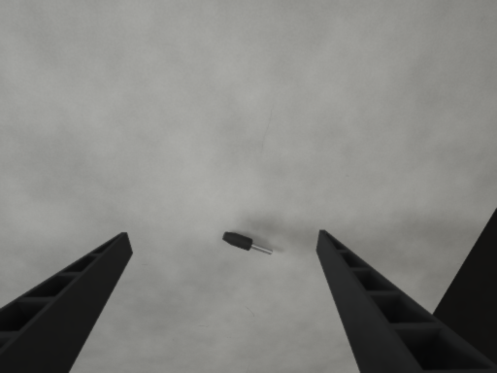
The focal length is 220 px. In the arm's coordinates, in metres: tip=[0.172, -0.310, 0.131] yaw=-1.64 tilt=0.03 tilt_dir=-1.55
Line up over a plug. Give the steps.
Plug: at (244, 242)
Where the gripper would land: (227, 202)
Error right in the picture ≈ 0.011 m
Error up in the picture ≈ -0.027 m
Picture right, in the arm's axes = (cos(yaw), sin(yaw)) = (cos(-1.64), sin(-1.64)) = (-0.069, -0.998)
Picture up, in the arm's axes = (-sin(yaw), cos(yaw)) = (0.998, -0.069)
Move = error right × picture right + error up × picture up = 0.011 × (-0.069, -0.998) + (-0.027) × (0.998, -0.069) = (-0.028, -0.009) m
Target = tip + move = (0.172, -0.310) + (-0.028, -0.009) = (0.144, -0.319) m
Distance to move = √((-0.028)² + (-0.009)²) = 0.029 m
Lined up to begin with (within 0.02 m)? 0.029 ≥ 0.02, so no
